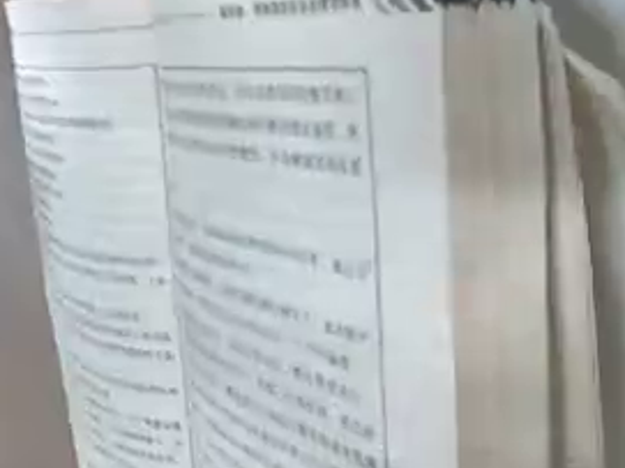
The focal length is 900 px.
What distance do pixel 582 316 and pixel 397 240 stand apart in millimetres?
36

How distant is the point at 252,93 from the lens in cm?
20.7

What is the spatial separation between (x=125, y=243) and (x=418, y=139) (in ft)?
0.54

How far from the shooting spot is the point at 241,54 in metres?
0.21

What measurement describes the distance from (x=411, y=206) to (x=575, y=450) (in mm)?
54

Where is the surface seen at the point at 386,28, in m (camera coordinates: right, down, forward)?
(0.013, -0.037, 0.162)

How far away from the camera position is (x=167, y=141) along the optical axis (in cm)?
26.4

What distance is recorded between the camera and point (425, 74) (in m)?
0.15

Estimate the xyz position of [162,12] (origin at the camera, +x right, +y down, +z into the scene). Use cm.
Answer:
(-4.1, -6.1, 24.6)

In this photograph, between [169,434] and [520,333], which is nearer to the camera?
[520,333]

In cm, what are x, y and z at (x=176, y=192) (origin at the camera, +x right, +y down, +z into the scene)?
(-4.0, -1.2, 26.2)

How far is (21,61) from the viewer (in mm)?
325

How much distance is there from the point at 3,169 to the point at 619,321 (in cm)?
45.1

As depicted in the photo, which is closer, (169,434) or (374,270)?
(374,270)

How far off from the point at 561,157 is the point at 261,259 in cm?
8.6

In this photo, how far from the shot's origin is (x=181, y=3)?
9.19 inches

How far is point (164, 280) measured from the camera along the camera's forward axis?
289mm

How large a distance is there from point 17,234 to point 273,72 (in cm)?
38.1

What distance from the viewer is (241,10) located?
0.674 feet

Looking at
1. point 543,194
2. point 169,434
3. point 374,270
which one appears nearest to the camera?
point 543,194

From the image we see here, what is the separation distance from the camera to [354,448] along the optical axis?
18.9cm

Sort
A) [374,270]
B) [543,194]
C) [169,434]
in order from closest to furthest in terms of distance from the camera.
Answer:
[543,194] < [374,270] < [169,434]
